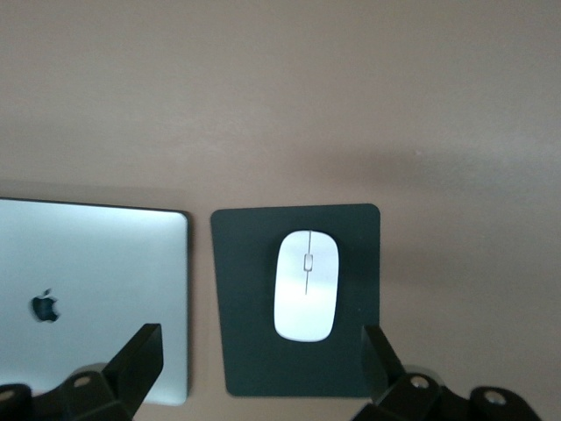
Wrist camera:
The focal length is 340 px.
Query: How far ahead along the tool axis is the silver laptop seen at [90, 274] from the TCP (cm)? Just the number.
Result: 17.6
Query: Is the mouse seen at [307, 280] positioned to the left or right of the gripper in this frame?
Result: right
Query: Please report the left/right offset of the silver laptop seen at [90, 274] from the gripper. Answer in cm. Just the number. Positive means right.
Result: -18.5
